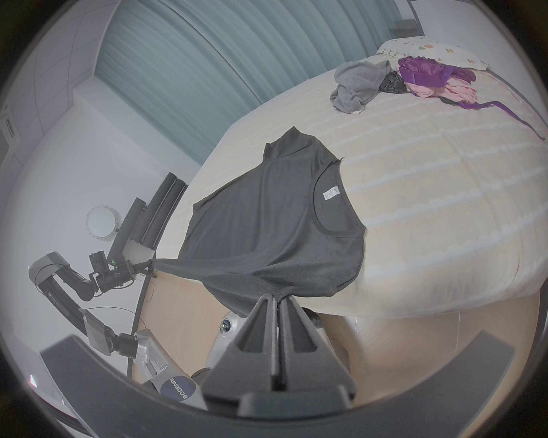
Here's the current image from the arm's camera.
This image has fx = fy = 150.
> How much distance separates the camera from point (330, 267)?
7.9 inches from the camera.
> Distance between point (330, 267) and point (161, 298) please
Approximately 79.2 inches.
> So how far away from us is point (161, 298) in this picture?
I'd estimate 53.3 inches.
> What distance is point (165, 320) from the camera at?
The camera is 44.0 inches from point (165, 320).
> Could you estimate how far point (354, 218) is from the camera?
Roughly 8.7 inches from the viewpoint.
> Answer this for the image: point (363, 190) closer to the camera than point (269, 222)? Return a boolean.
True
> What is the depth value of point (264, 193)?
I'd say 15.0 inches.
